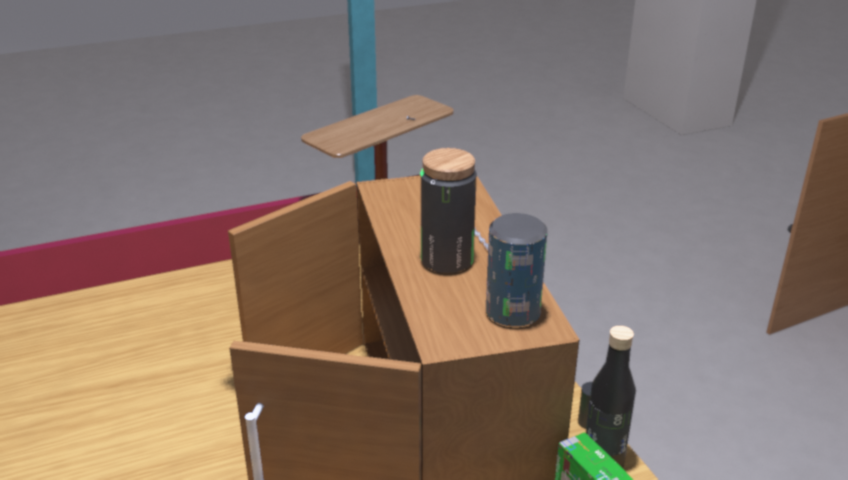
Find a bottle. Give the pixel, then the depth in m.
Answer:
[613,398], 1.181 m

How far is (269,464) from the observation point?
1.091m

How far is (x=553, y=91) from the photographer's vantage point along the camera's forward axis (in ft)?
14.685

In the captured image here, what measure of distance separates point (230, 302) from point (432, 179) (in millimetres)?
684

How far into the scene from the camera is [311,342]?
1.416 metres

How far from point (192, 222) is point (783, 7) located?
512.5cm

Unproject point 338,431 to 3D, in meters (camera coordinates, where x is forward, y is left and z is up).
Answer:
(1.040, 0.100, -0.225)

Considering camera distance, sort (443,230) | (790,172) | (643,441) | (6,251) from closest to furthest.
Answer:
1. (443,230)
2. (6,251)
3. (643,441)
4. (790,172)

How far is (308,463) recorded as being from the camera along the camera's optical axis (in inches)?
42.40

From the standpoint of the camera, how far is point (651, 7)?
13.233ft

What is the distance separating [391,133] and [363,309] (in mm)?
344

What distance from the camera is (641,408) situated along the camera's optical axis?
8.053 ft

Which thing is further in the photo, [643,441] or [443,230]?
[643,441]

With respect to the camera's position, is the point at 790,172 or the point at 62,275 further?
the point at 790,172

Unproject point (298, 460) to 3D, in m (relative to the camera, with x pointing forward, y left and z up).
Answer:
(1.078, 0.153, -0.269)

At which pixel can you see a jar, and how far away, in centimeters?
(448, 210), 107.9 centimeters

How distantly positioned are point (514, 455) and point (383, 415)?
18.5 centimetres

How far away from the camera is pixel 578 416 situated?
1339 mm

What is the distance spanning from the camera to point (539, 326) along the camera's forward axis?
3.408ft
